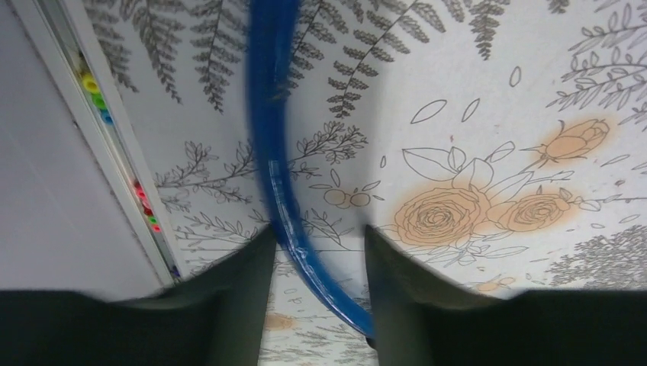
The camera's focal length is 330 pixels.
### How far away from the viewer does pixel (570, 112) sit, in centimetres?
about 10.5 centimetres

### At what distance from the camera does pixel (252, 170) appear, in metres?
about 0.122 metres

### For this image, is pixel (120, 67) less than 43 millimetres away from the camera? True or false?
false

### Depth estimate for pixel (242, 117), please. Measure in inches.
about 4.1 inches

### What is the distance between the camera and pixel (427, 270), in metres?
about 0.093 metres

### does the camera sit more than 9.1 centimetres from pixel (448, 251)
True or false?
true

